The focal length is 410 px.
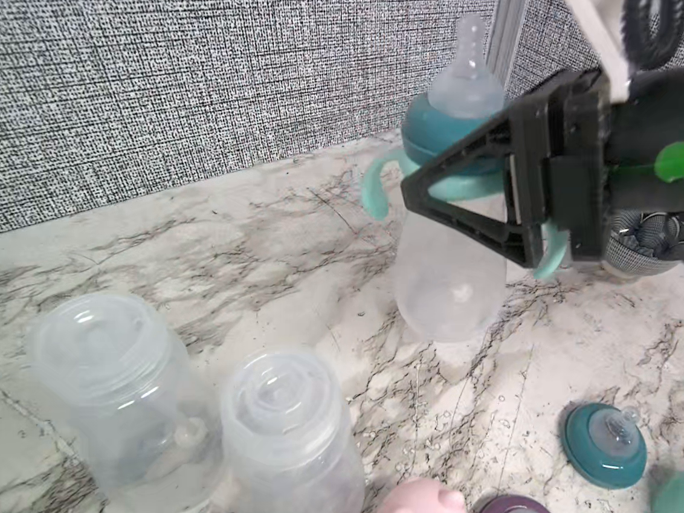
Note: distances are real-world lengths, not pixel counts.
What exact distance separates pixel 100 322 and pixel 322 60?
1.572ft

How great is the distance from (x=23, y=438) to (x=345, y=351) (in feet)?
0.730

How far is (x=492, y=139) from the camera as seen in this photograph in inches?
6.75

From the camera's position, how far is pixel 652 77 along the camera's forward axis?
0.149m

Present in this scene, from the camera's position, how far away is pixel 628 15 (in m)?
0.142

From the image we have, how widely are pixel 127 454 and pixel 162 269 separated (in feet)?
0.743

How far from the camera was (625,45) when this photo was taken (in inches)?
5.81

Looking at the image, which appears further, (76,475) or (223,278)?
(223,278)

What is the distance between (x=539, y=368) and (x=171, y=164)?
1.545 ft

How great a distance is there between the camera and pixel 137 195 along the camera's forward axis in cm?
53.8

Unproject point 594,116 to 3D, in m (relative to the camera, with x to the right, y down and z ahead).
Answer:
(0.098, -0.051, 0.147)

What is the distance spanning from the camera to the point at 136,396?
7.92 inches

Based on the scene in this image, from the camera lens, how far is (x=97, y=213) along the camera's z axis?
1.574ft

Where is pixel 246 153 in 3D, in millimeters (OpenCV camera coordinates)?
(-116, -122, 587)

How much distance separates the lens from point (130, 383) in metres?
0.198

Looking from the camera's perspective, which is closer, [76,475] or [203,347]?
[76,475]

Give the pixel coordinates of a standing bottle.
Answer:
(449, 278)

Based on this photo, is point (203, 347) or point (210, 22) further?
point (210, 22)
